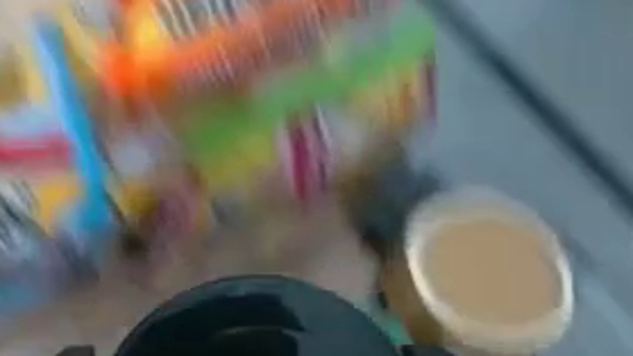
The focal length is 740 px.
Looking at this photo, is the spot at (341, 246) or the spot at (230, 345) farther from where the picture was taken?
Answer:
spot at (341, 246)
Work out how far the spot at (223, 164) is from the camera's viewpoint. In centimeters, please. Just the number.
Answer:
25.5
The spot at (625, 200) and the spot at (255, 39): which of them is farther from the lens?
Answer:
spot at (625, 200)
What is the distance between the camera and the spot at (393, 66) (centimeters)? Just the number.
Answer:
30.0
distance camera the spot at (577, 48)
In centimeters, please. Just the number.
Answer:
202.3
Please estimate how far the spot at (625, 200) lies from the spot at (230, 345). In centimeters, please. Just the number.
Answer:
176.7
